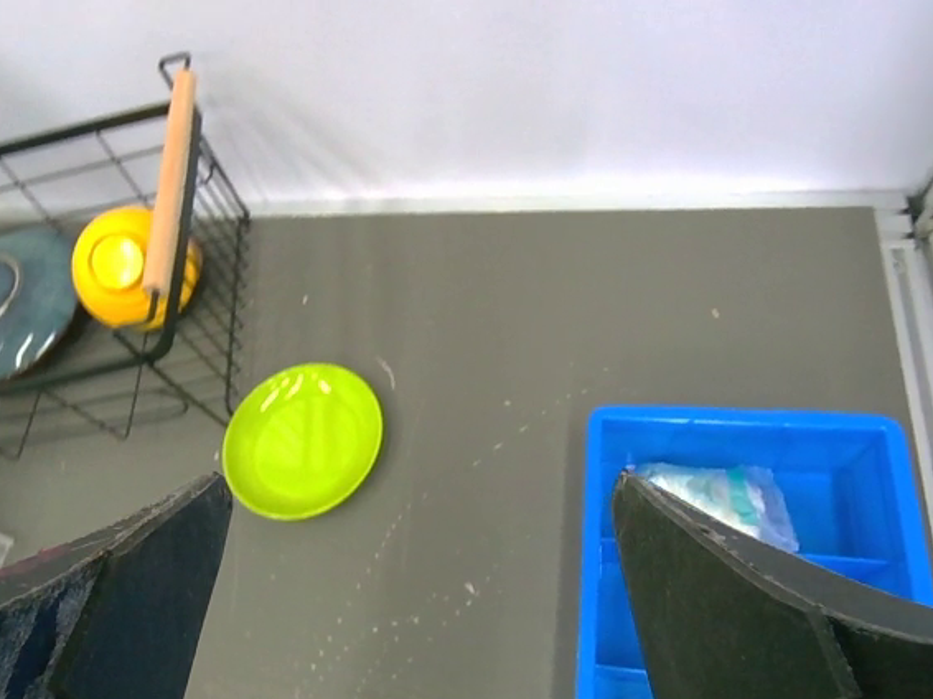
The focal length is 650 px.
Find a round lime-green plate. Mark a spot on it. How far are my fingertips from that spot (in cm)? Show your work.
Where the fingertips would meet: pixel (420, 487), depth: about 14.9 cm
Round lime-green plate: pixel (302, 439), depth: about 59.2 cm
Forward = object depth - fingertip depth = 59.2 - 14.9 = 44.3 cm
Right of the fingertips: about -11.9 cm
Down from the fingertips: about 1.6 cm
Distance = sqrt(forward^2 + right^2 + down^2) = sqrt(44.3^2 + (-11.9)^2 + 1.6^2) = 45.9 cm
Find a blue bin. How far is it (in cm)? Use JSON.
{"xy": [841, 469], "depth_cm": 47.2}
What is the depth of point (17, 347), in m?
0.665
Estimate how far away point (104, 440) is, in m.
0.645
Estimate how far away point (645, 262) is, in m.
0.619
